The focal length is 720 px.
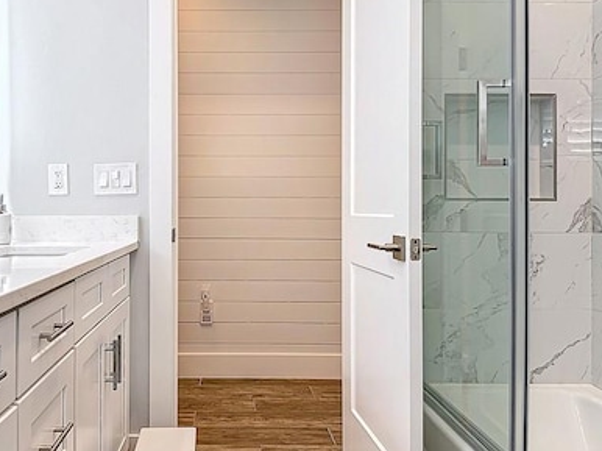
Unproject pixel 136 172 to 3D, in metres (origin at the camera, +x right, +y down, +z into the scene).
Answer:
(-0.64, -0.21, 2.74)

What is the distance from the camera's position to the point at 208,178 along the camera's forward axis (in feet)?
13.5

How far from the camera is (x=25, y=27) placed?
2700 millimetres

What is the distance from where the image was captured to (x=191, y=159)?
4.10 m

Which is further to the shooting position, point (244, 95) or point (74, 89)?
point (244, 95)

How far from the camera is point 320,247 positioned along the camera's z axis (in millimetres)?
4188

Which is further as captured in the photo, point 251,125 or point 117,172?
point 251,125

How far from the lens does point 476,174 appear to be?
2064 millimetres

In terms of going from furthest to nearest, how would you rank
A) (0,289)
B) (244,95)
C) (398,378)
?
(244,95) → (398,378) → (0,289)

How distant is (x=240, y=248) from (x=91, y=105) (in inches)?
64.0

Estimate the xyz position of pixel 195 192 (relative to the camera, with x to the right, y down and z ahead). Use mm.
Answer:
(-610, -190, 4119)

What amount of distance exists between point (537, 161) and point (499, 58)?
2.61ft

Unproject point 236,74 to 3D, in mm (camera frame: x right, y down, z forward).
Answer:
(-374, -874, 4102)

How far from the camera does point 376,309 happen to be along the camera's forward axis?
2235mm

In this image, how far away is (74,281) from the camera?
166 cm

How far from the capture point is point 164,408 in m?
2.76

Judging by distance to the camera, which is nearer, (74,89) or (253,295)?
(74,89)

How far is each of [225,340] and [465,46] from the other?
2562mm

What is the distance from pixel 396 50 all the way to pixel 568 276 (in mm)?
1114

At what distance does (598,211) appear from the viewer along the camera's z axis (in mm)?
2566

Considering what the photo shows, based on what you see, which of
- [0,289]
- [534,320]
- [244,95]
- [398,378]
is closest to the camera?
[0,289]

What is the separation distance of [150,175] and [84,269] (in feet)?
3.41

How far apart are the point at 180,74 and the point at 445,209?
2327 mm
